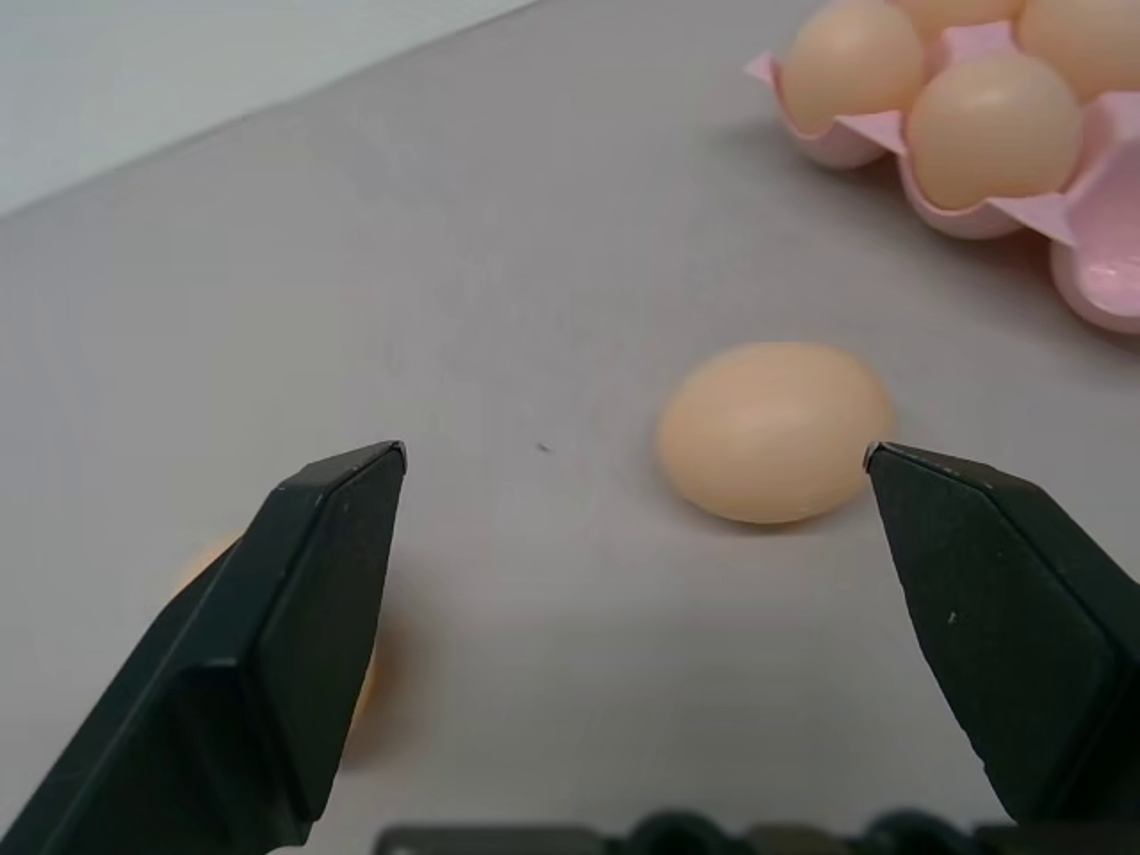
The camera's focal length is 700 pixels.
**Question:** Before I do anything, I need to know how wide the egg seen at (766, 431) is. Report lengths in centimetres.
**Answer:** Approx. 5.0 cm.

